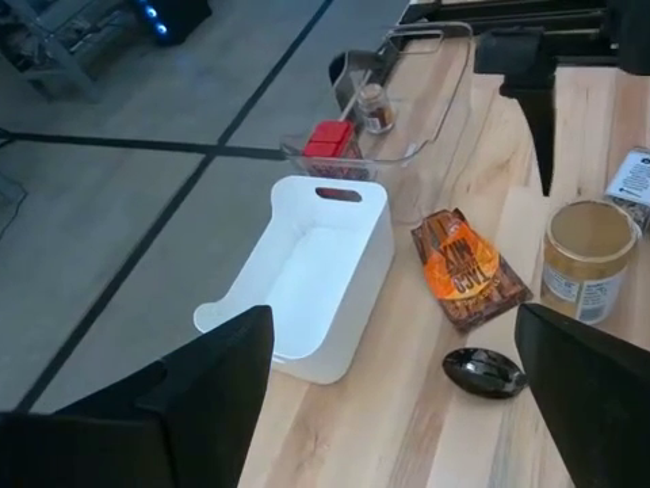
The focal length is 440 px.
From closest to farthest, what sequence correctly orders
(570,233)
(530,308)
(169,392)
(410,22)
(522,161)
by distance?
(169,392), (530,308), (570,233), (522,161), (410,22)

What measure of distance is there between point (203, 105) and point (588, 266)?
2820 mm

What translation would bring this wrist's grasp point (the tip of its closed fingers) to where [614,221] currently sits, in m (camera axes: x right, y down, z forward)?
(0.188, -0.036, 0.188)

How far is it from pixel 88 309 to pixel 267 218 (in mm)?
874

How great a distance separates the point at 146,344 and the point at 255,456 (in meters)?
1.495

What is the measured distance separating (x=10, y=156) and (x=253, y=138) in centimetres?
200.8

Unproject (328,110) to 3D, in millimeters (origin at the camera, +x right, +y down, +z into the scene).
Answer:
(23, -700, 2313)

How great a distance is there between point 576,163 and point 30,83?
4.514 metres

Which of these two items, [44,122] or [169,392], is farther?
[44,122]

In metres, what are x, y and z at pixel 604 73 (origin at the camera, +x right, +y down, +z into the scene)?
(0.366, -0.223, 0.542)

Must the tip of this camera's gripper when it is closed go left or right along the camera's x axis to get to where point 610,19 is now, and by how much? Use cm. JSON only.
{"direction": "right", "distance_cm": 12.8}

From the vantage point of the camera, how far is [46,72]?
331.7 centimetres

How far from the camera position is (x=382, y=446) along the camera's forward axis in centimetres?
36.6

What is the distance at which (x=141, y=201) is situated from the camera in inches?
93.16

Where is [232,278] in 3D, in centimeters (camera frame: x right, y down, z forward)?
(-36.9, 14.0, 180.4)

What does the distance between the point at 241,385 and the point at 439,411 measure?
0.326m

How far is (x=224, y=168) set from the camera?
7.558ft

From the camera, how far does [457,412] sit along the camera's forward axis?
361 mm

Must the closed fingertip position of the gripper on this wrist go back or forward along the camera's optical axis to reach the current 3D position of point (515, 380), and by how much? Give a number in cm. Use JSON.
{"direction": "forward", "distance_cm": 23.8}

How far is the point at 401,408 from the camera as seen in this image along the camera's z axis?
38.0 centimetres

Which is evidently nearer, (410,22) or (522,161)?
(522,161)

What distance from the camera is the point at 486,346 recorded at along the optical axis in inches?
15.18

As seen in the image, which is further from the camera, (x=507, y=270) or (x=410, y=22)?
(x=410, y=22)

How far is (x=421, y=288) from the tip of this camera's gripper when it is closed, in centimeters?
34.9

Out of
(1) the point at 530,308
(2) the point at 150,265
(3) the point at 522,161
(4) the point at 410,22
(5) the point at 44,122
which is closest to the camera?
(1) the point at 530,308

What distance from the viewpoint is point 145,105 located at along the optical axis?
3.060 metres

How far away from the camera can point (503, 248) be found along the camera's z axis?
44.1 cm
